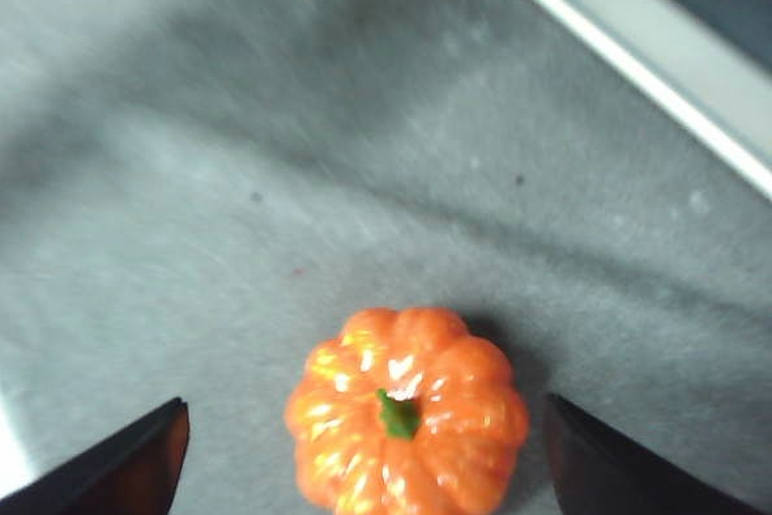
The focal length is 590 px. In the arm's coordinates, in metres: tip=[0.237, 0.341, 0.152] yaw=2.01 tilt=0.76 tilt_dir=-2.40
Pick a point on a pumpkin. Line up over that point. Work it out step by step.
Pumpkin: at (408, 426)
Going straight down, the gripper lands at: (413, 435)
Error right in the picture ≈ -0.001 m
Error up in the picture ≈ 0.003 m
Picture right, in the arm's axes = (cos(yaw), sin(yaw)) = (cos(2.01), sin(2.01)) = (-0.425, 0.905)
Picture up, in the arm's axes = (-sin(yaw), cos(yaw)) = (-0.905, -0.425)
Move = error right × picture right + error up × picture up = -0.001 × (-0.425, 0.905) + 0.003 × (-0.905, -0.425) = (-0.002, -0.002) m
Target = tip + move = (0.237, 0.341) + (-0.002, -0.002) = (0.235, 0.339) m
Distance to move = √((-0.002)² + (-0.002)²) = 0.003 m
Lined up already (within 0.02 m)? 0.003 < 0.02, so yes
